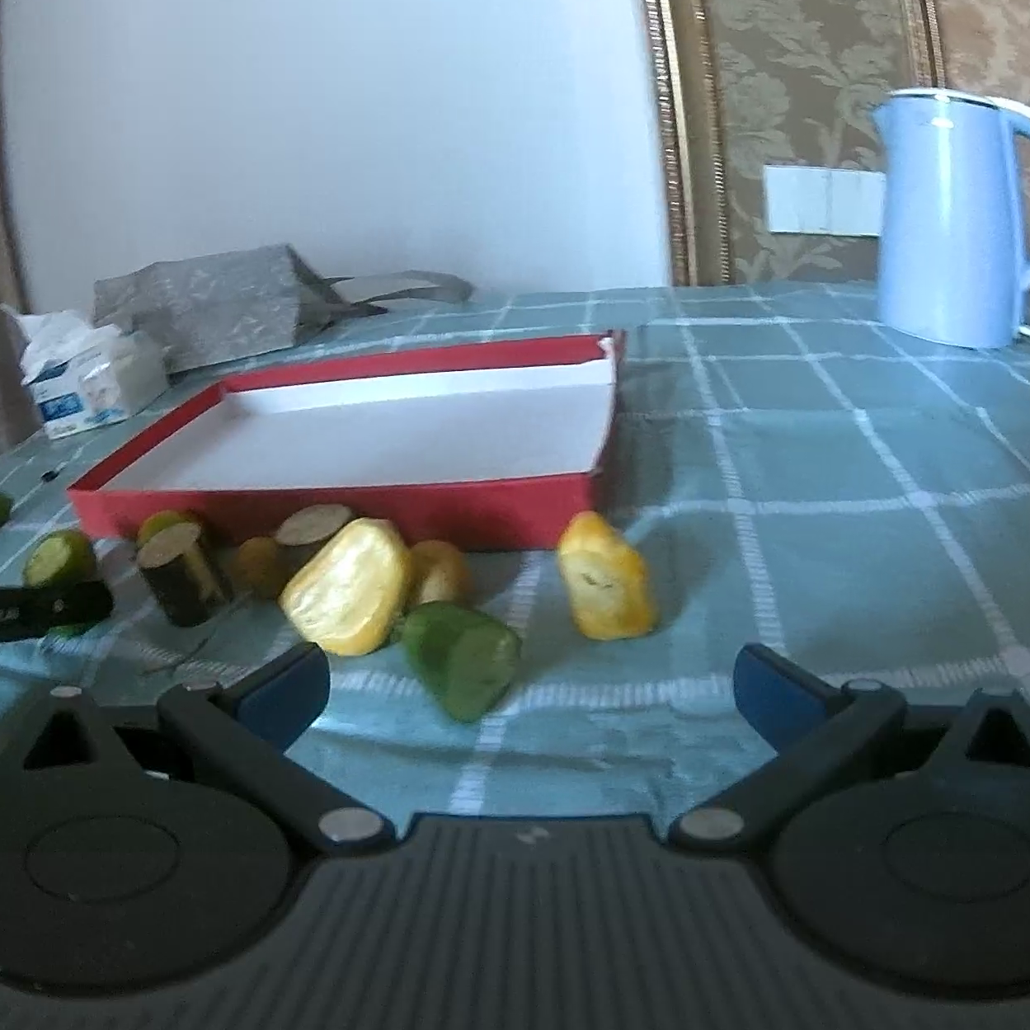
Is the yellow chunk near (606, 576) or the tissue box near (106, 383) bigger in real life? The tissue box.
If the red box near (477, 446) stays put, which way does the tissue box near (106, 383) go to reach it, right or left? Right.
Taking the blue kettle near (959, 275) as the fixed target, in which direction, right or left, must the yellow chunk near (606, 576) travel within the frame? Right.
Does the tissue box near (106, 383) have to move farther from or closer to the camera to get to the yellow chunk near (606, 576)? Closer.
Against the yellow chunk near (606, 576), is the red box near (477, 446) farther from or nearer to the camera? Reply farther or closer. Farther.
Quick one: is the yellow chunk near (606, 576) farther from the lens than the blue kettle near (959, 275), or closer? Closer.
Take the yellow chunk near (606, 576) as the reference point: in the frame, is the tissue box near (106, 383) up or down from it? Up.
